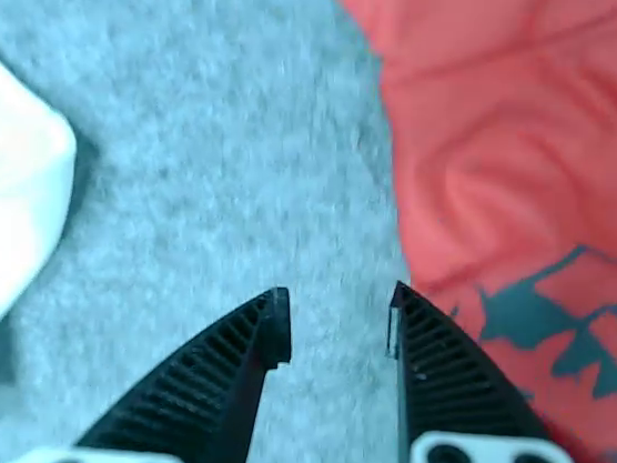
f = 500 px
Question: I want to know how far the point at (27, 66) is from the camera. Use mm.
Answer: roughly 176 mm

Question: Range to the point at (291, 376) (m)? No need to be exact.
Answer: roughly 0.22 m

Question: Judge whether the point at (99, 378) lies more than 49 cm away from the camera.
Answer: nope

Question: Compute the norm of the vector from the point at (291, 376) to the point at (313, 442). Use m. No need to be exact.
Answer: roughly 0.04 m

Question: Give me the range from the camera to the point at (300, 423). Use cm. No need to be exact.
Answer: roughly 22 cm

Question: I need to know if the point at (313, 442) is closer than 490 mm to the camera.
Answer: yep

